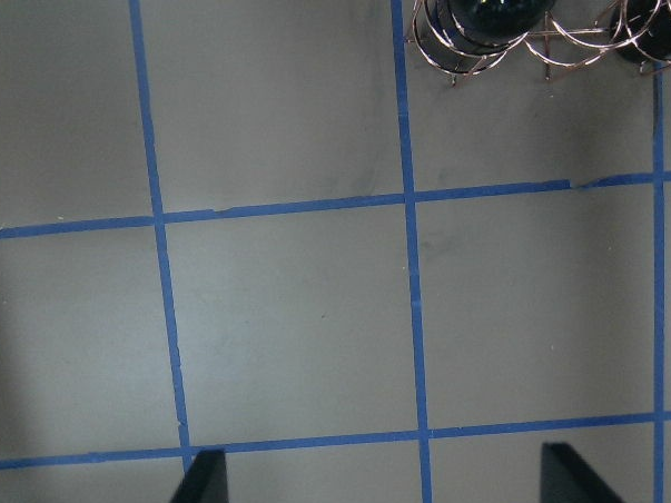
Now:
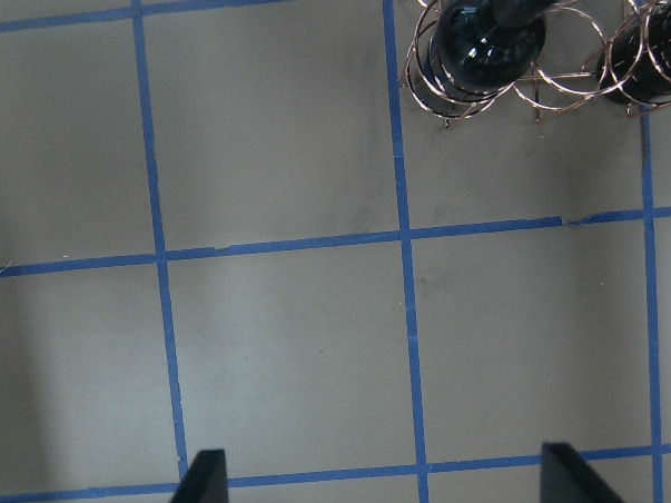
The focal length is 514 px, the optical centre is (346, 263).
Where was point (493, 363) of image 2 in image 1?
[497, 329]
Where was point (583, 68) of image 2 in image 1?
[595, 24]
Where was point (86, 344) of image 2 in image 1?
[83, 308]
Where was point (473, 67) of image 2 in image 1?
[486, 14]
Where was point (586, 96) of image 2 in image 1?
[601, 49]
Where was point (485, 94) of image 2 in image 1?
[496, 46]
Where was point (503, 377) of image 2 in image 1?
[507, 343]
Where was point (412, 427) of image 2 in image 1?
[414, 393]
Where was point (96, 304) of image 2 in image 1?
[92, 267]
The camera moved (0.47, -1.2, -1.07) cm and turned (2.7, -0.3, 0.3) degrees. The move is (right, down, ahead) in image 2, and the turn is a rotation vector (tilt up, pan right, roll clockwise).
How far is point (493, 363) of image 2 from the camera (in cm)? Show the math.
In image 1: (497, 329)
Lens distortion: small
With the camera's turn undone = (497, 329) rotated by (-2.7, 0.3, -0.3) degrees = (501, 353)
Shift in y = 353 − 363 = -10 px
Pixels from centre = 353 − 263 = 90 px
Depth = (focal length × move down − pixels from centre × move ahead) / shift = (514 × (-1.2) − 90 × (-1.07)) / (-10) = (-616.8 − (-96.3)) / (-10) = -520.5 / (-10) = 52.0 cm
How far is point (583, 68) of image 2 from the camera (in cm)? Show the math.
In image 1: (595, 24)
Lens distortion: small
With the camera's turn undone = (595, 24) rotated by (-2.7, 0.3, -0.3) degrees = (592, 51)
Shift in y = 51 − 68 = -17 px
Pixels from centre = 51 − 263 = -212 px
Depth = (focal length × move down − pixels from centre × move ahead) / shift = (514 × (-1.2) − (-212) × (-1.07)) / (-17) = (-616.8 − 226.84) / (-17) = -843.64 / (-17) = 49.6 cm
